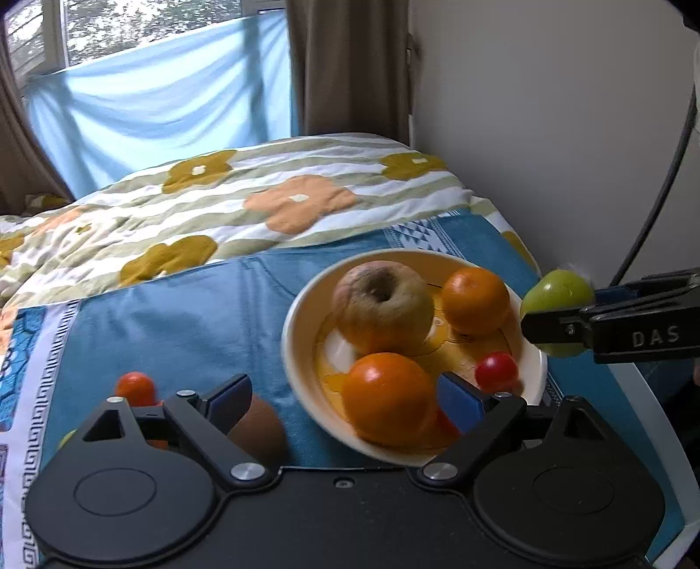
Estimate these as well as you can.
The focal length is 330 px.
Operator: which one closer to camera, the surface at column 608, row 291 or the surface at column 159, row 541?
Robot: the surface at column 159, row 541
Operator: Along the optical axis, what's the offset from the surface at column 466, row 147 to the surface at column 235, row 101? I need it in cm.
Robot: about 21.2 centimetres
Operator: Is it the surface at column 560, row 425 or the surface at column 104, row 90 that's farther from the camera?
Robot: the surface at column 104, row 90
Operator: What distance separates the surface at column 327, row 397 from the camera? I need it in cm.
Robot: about 22.9 centimetres
Operator: Between the surface at column 466, row 147 and the surface at column 560, row 425, how far is it? I need it in cm.
Robot: about 119.3 centimetres
